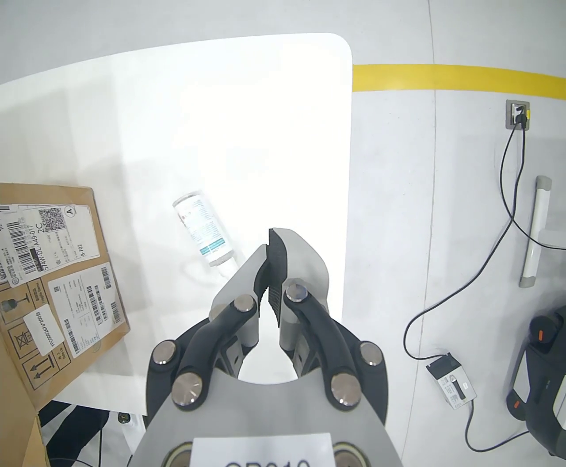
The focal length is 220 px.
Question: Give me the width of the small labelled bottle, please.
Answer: 1.8 in

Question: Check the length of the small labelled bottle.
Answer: 4.4 in

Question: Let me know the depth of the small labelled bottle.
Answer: 12.0 in

